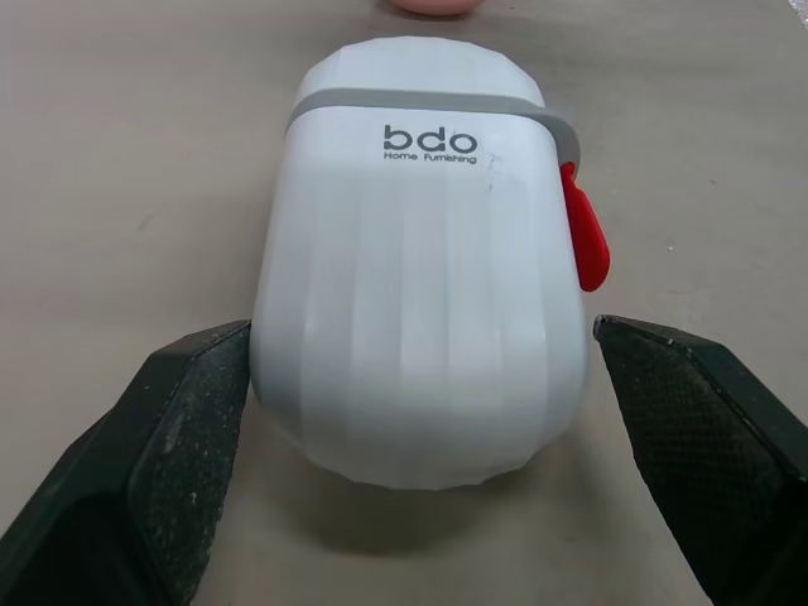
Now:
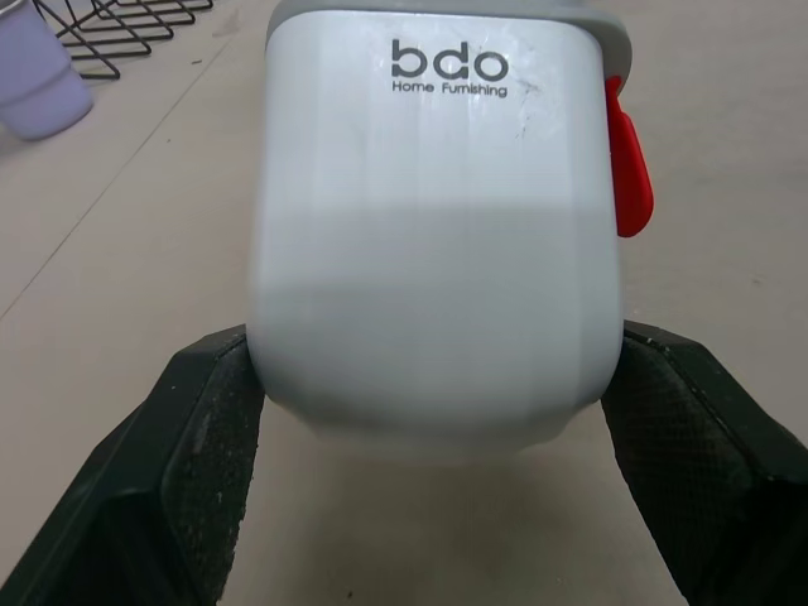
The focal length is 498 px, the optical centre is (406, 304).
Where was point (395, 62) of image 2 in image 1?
moved
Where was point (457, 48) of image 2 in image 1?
moved
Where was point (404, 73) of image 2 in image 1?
moved
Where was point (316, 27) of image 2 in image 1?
moved
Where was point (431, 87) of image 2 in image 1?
moved
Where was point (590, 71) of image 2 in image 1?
moved
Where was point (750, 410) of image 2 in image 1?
on the gripper
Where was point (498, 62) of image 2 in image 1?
moved
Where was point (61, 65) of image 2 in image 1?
out of view
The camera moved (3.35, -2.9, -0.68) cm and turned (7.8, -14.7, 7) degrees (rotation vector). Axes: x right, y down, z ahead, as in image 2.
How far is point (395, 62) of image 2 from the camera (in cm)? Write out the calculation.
Match in image 1: it moved, so can't triangulate
Estimated depth ≈ 8.2 cm
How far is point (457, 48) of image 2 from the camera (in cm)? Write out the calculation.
Match in image 1: it moved, so can't triangulate
Estimated depth ≈ 8.3 cm
